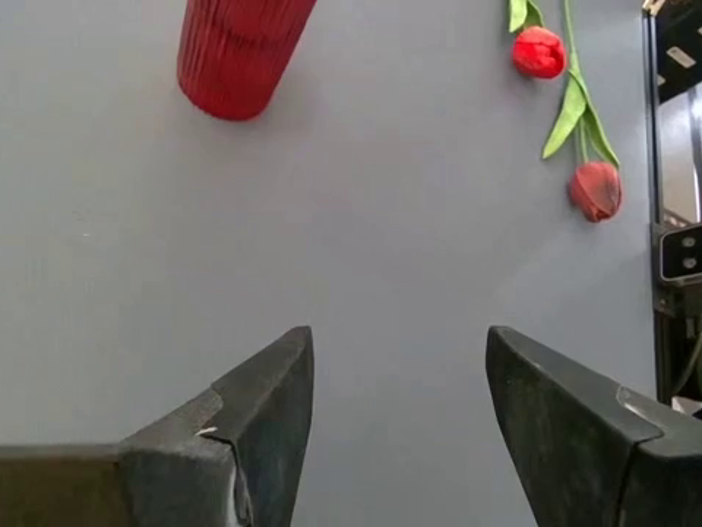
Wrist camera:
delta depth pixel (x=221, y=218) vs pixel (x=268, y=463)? 0.170 m
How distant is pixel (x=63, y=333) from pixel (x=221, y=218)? 0.087 m
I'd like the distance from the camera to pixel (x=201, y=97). 0.245 m
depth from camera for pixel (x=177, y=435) 0.060 m
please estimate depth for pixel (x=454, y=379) 0.273 m
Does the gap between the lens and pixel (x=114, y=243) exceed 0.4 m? Nope
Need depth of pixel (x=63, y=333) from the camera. 0.198 m
